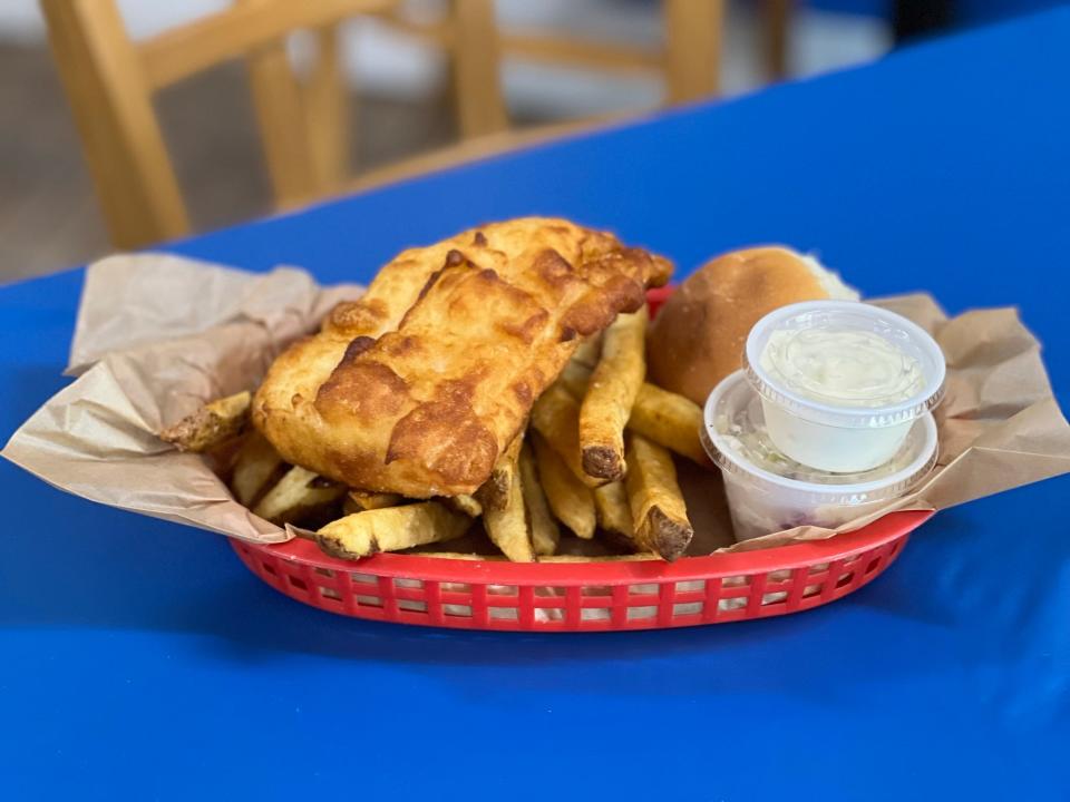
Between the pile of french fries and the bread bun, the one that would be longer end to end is the pile of french fries.
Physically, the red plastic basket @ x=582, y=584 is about 21.4cm in length.
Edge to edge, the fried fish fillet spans 7.4cm.
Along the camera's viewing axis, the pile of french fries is 63.2cm out.
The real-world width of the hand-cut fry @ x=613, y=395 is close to 1.6cm.
